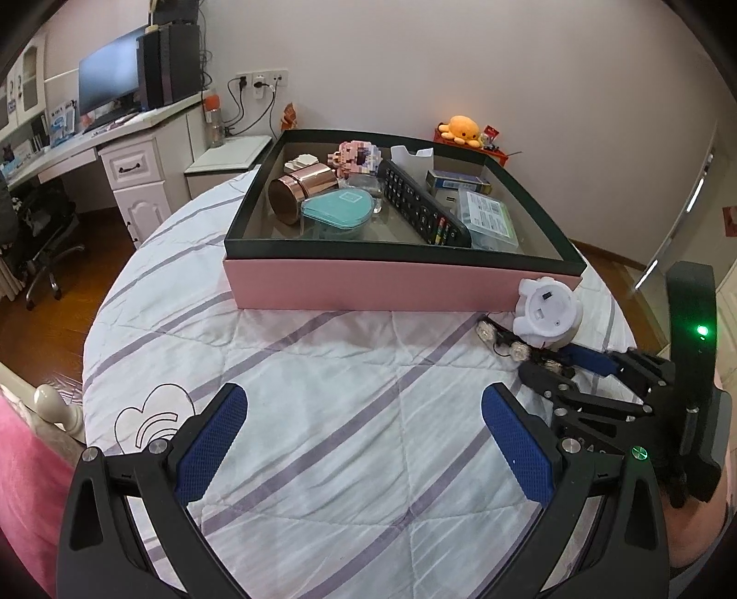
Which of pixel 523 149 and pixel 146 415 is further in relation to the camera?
pixel 523 149

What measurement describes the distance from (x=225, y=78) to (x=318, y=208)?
4.434ft

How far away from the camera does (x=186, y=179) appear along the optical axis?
3.091ft

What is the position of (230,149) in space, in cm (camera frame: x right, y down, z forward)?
(-59.7, -69.4, 104.8)

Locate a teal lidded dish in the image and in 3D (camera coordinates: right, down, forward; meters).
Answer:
(339, 212), at (-0.018, -0.071, 0.214)

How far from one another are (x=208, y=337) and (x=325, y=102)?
1328mm

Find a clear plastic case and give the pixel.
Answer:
[491, 221]

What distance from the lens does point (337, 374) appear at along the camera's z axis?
166 millimetres

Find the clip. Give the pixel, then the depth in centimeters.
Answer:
(516, 346), 18.4 centimeters

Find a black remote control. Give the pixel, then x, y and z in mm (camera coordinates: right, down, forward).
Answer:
(424, 208), at (56, -85, 239)

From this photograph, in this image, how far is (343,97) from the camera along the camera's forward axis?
106.4 cm

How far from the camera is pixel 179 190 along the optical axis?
36.27 inches

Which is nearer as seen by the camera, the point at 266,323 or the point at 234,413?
the point at 234,413

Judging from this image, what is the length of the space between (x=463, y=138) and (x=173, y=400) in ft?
4.346

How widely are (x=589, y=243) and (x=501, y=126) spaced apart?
1330 millimetres

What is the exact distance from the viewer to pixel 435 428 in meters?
0.151

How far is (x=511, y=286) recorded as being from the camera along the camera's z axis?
0.194 m

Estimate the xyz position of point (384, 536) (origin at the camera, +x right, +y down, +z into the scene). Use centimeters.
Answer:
(1.1, 11.7, 10.7)

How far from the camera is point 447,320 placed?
207 millimetres

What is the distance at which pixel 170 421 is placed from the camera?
0.417ft

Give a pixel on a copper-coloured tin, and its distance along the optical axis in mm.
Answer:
(300,189), 227 mm

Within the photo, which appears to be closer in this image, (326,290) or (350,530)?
(350,530)
